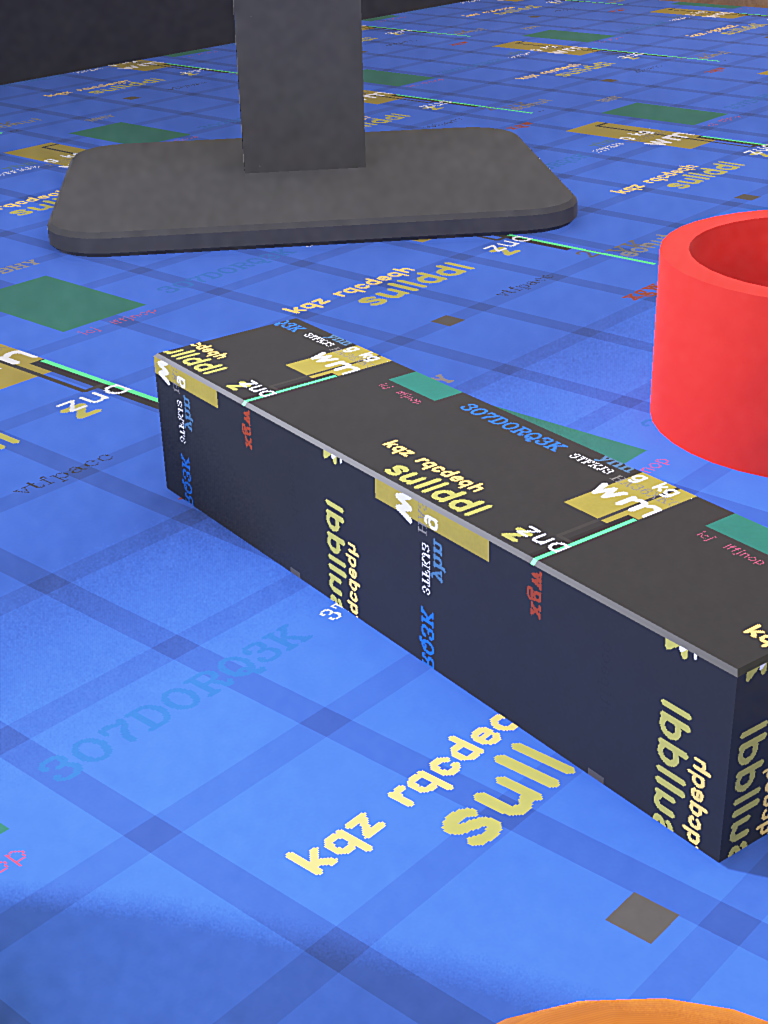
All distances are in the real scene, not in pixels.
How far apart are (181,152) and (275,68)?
0.08 m

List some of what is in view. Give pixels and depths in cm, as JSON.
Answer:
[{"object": "box", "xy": [496, 561], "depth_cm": 26.7}]

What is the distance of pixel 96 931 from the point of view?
231mm

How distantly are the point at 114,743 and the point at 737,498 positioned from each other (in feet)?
0.57

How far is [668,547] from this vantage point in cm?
26.1

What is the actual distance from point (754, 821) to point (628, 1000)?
11.6 centimetres

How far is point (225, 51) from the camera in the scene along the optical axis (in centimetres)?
103.9

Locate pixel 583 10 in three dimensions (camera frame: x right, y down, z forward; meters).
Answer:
(0.164, -0.412, 1.188)

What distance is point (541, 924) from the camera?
229 mm

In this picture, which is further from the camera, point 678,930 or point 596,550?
point 596,550

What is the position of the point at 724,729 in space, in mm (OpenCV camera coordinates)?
(54, 35, 230)

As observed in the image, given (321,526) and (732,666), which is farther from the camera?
(321,526)

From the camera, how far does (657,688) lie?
0.24 metres

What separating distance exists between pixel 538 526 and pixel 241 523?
0.10 m

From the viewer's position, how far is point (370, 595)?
308mm

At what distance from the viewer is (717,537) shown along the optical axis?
26.4 cm

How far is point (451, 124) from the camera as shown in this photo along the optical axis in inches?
31.07

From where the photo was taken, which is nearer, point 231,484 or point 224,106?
point 231,484
